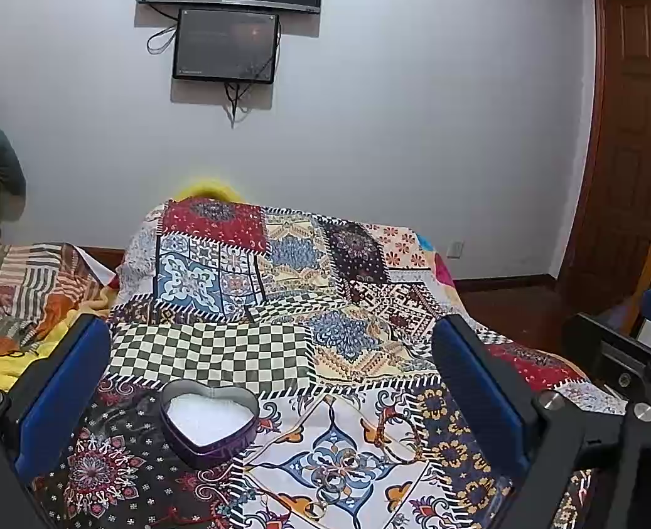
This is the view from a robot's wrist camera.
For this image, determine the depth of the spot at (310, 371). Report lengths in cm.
It's roughly 44 cm from the lens.
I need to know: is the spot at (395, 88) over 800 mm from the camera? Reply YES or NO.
YES.
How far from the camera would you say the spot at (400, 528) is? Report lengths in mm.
I'd estimate 279 mm.
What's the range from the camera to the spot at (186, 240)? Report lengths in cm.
75 cm from the camera.
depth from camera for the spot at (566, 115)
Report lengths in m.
The depth is 1.85 m.
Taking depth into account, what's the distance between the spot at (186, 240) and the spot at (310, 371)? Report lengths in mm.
Close to 445 mm.
